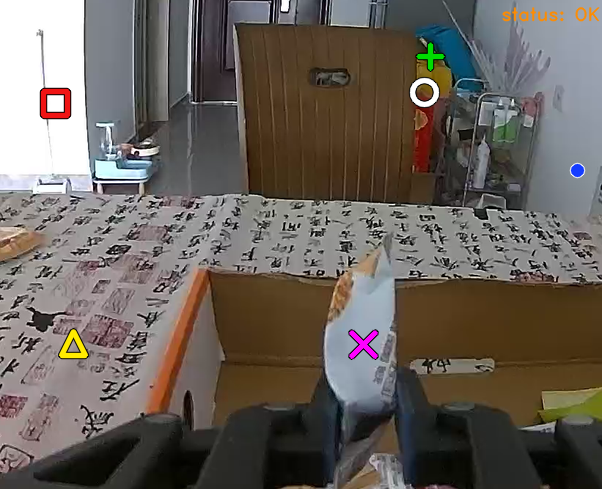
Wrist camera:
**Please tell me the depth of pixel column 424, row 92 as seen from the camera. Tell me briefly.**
Around 2.58 m.

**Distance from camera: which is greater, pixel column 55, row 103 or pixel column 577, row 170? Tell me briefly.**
Farther: pixel column 55, row 103

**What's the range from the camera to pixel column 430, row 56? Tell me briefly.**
Close to 2.61 m.

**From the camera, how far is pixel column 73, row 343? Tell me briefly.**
Estimated at 0.36 m.

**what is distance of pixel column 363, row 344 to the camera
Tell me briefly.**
About 0.12 m.

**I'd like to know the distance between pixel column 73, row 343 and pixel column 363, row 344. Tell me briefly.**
0.31 m

